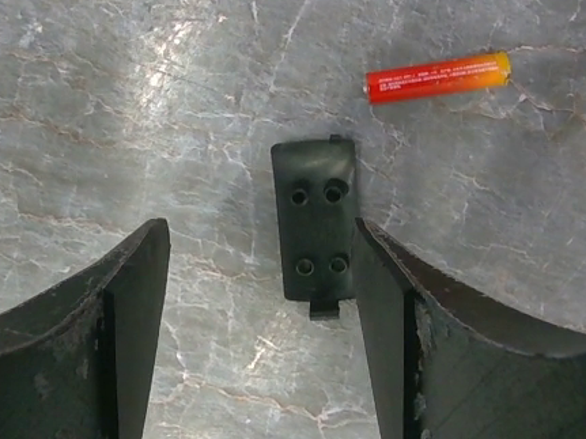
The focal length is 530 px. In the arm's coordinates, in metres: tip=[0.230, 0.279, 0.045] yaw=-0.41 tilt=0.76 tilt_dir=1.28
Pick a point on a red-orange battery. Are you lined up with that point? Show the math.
Red-orange battery: at (487, 71)
Going straight down, the gripper lands at: (269, 208)
Gap right in the image ≈ 0.068 m
Gap up in the image ≈ 0.045 m
Image right, in the arm's axes = (cos(yaw), sin(yaw)) = (cos(-0.41), sin(-0.41)) = (0.917, -0.399)
Image up, in the arm's axes = (-sin(yaw), cos(yaw)) = (0.399, 0.917)
Move = gap right · image right + gap up · image up = 0.068 · (0.917, -0.399) + 0.045 · (0.399, 0.917) = (0.080, 0.014) m
Goal = tip + move = (0.230, 0.279) + (0.080, 0.014) = (0.310, 0.293) m
Length of the move = √(0.080² + 0.014²) = 0.081 m
Lined up (within 0.02 m)? 0.081 ≥ 0.02, so no
